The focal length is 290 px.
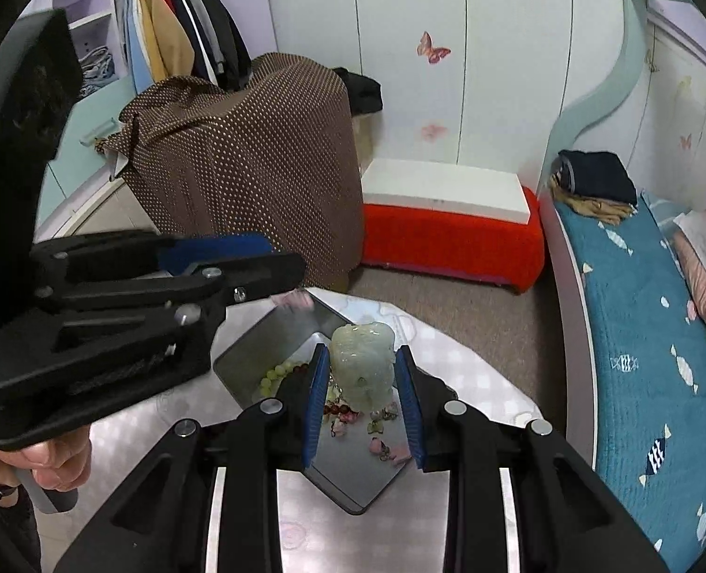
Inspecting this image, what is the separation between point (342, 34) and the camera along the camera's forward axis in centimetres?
78.4

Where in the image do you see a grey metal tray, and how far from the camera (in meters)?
(249, 351), 0.210 meters

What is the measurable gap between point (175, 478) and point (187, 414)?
9.20 inches

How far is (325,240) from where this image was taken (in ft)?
2.678

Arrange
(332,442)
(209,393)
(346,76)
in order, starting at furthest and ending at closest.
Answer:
(346,76)
(209,393)
(332,442)

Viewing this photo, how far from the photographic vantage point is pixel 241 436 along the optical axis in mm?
62

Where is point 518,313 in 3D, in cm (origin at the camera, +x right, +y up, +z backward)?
(66.4, -11.2, -102.8)

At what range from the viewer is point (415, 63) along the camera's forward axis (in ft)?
2.683

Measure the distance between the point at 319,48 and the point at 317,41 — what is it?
3.4cm

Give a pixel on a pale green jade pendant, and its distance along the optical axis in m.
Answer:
(362, 365), 0.119 m

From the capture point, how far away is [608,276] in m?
0.576

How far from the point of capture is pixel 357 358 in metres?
0.120

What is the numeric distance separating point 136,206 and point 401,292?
102.0 centimetres

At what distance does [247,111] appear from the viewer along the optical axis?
471 mm

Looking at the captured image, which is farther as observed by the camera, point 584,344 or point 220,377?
point 584,344

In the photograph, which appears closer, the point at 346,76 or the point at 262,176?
the point at 262,176

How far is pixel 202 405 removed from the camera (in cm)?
23.3

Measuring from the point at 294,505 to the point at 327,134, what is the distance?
2.520 feet

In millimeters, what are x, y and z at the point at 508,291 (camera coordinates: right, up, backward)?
(656, -24, -1100)
